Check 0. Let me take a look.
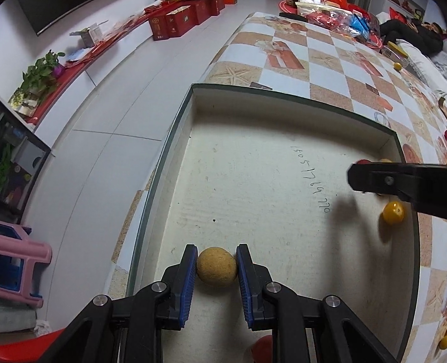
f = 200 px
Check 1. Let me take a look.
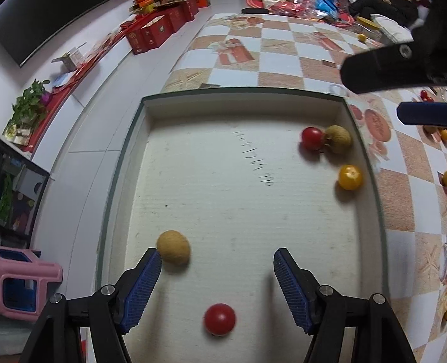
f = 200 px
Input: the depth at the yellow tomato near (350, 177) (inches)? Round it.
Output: Approx. 5 inches
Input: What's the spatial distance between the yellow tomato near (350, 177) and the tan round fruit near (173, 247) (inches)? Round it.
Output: Approx. 6 inches
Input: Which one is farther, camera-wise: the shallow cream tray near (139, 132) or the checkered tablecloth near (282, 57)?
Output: The checkered tablecloth
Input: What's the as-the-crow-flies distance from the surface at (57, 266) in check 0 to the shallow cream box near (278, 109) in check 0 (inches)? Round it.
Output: Approx. 43 inches
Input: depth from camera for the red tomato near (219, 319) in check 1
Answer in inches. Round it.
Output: Approx. 4 inches
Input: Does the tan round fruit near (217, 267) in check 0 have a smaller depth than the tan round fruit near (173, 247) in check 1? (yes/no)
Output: Yes
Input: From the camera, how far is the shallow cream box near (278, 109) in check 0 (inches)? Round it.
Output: Approx. 6 inches
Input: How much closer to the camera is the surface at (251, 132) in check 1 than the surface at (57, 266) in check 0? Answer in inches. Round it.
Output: 18 inches
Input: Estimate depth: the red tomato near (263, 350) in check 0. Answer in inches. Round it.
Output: Approx. 3 inches
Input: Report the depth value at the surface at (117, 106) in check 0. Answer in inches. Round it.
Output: Approx. 41 inches
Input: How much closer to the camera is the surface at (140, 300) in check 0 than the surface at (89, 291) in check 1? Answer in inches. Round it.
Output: 23 inches
